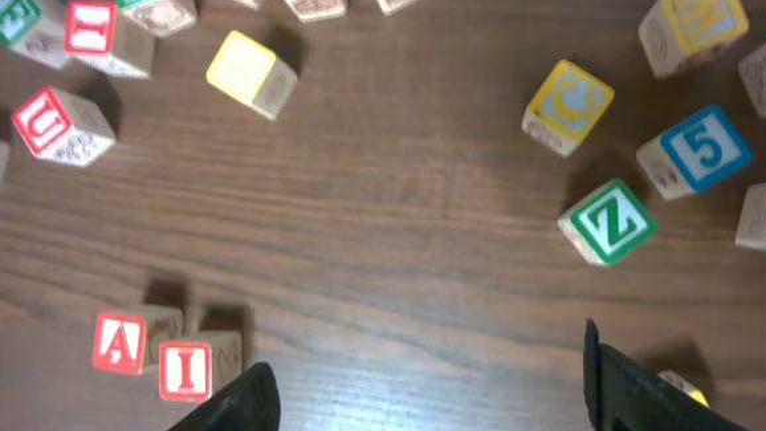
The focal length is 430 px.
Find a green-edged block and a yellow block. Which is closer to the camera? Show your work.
Green-edged block: at (614, 223), depth ≈ 19.5 cm
Yellow block: at (243, 62), depth ≈ 22.1 cm
Comparison: 19.5 < 22.1
Closer to the camera: green-edged block
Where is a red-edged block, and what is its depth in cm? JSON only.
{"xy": [89, 21], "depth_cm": 23.4}
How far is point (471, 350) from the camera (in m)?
0.233
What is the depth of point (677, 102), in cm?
22.2
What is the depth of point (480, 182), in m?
0.234
